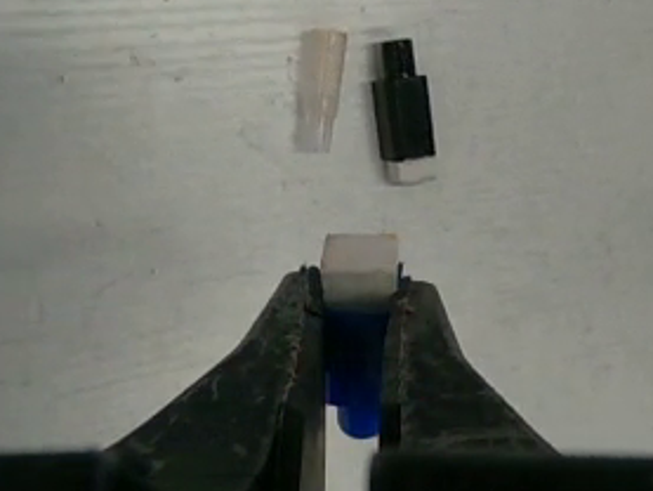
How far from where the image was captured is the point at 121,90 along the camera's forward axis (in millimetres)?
239

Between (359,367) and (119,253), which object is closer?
(359,367)

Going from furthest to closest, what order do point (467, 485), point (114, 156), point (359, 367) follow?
point (114, 156) → point (359, 367) → point (467, 485)

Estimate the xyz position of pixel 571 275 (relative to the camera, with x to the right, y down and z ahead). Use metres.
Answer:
(0.079, 0.009, 0.292)

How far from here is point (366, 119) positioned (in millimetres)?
261

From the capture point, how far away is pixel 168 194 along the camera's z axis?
248mm

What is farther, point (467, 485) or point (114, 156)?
point (114, 156)

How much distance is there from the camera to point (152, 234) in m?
0.248

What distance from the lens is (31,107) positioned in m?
0.233

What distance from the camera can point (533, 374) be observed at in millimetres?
294

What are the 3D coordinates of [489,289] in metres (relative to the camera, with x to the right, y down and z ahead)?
(0.050, 0.013, 0.283)

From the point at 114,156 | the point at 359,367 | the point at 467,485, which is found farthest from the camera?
the point at 114,156

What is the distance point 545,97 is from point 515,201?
1.31 inches

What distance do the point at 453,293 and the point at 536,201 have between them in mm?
39

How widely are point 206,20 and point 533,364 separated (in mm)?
146

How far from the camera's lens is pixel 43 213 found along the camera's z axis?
239 mm

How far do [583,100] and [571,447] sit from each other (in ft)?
0.372

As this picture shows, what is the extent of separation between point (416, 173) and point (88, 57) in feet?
0.301

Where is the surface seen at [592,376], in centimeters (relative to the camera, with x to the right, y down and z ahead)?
(8.8, 4.3, 30.1)

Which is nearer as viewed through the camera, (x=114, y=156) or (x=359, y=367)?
(x=359, y=367)

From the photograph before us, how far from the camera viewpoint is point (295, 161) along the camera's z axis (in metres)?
0.257

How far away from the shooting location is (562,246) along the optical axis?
0.948ft

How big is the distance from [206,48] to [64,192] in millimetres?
52
